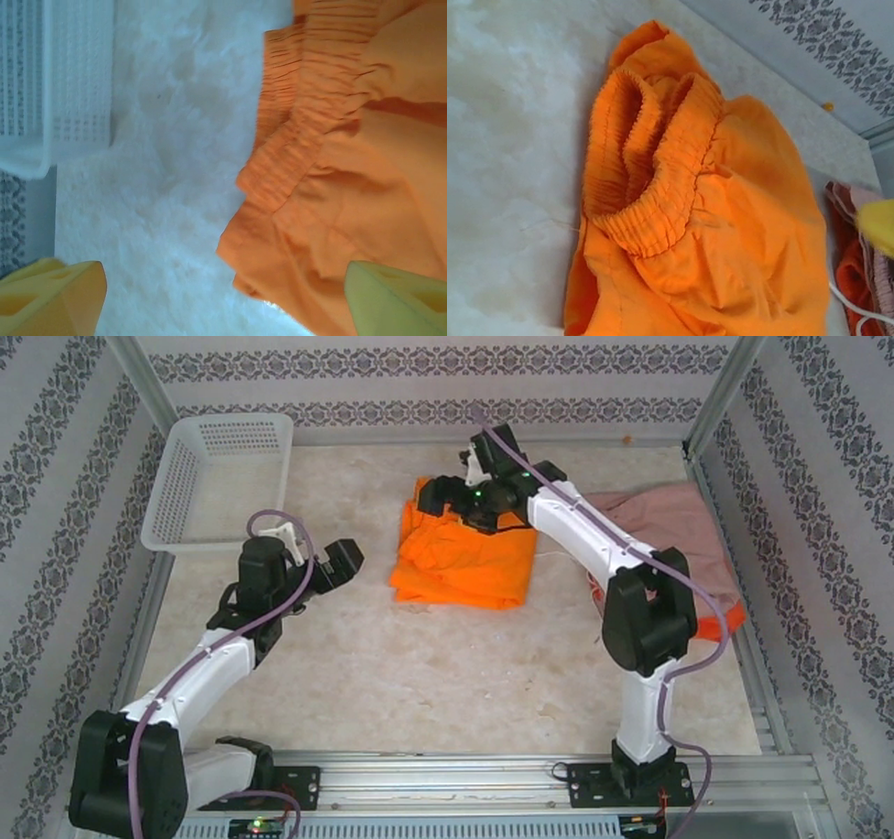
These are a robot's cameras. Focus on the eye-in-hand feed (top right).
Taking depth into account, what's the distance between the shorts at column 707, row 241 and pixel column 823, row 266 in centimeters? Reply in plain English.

approx 14.8 cm

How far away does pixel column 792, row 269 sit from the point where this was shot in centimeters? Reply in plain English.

About 35.6 cm.

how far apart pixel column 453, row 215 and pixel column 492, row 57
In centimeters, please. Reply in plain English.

Estimated: 12.0 cm.

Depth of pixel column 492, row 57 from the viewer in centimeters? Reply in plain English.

About 29.2 cm.

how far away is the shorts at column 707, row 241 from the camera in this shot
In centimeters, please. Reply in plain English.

29.7 cm.

